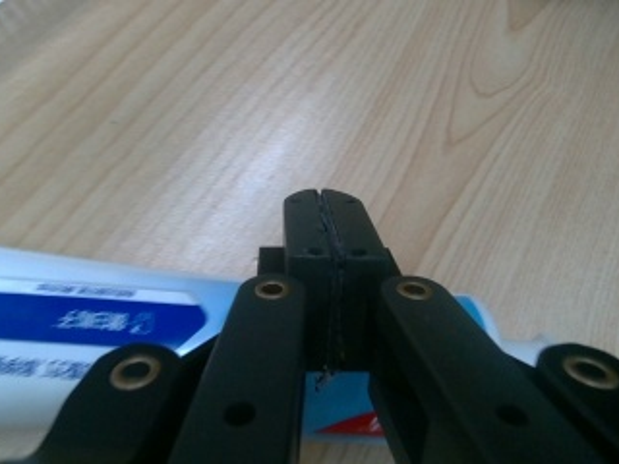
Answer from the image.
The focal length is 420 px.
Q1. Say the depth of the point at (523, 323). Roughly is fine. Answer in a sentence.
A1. The point at (523, 323) sits 14 centimetres from the camera.

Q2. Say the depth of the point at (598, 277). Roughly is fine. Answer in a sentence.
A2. The point at (598, 277) sits 15 centimetres from the camera.

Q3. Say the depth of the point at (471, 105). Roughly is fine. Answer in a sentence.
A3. The point at (471, 105) sits 17 centimetres from the camera.

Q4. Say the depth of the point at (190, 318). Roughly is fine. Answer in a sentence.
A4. The point at (190, 318) sits 9 centimetres from the camera.

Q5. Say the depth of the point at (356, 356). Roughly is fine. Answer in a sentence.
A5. The point at (356, 356) sits 8 centimetres from the camera.

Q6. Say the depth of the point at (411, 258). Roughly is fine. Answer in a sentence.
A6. The point at (411, 258) sits 14 centimetres from the camera.

